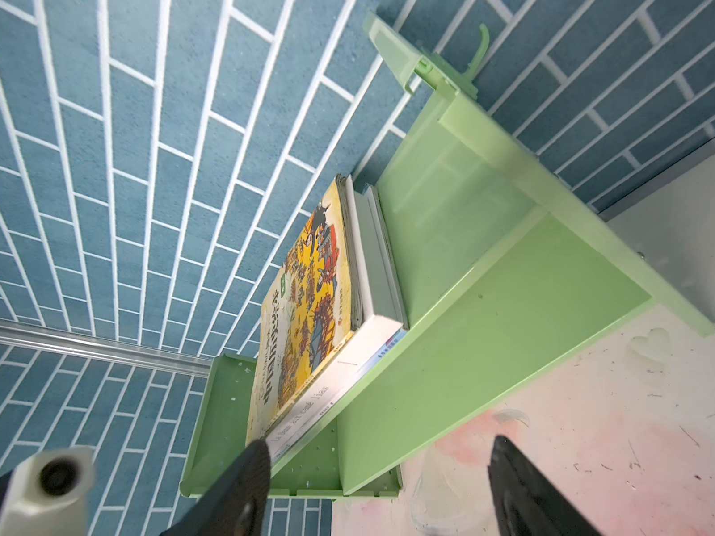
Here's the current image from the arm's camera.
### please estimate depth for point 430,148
26.8 cm

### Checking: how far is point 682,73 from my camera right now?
28.9 cm

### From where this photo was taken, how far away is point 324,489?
47.8 cm

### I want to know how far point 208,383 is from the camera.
48.7 cm

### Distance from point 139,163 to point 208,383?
31.1 cm

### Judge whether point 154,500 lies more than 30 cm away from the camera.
yes

